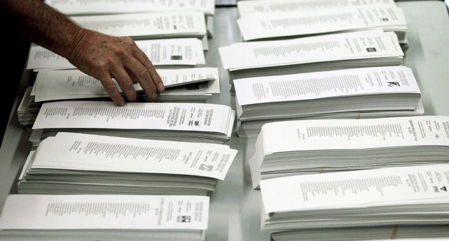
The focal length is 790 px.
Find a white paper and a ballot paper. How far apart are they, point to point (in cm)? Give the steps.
White paper: pixel (133, 155), depth ≈ 115.6 cm
Ballot paper: pixel (124, 166), depth ≈ 113.7 cm
Gap across the image ≈ 1.8 cm
Depth gap = 115.6 − 113.7 = 1.9 cm
Distance = √(gap across the image² + depth gap²) = √(1.8² + 1.9²) = 2.6 cm
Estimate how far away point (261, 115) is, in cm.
123.4
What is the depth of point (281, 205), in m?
1.06
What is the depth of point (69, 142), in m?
1.18
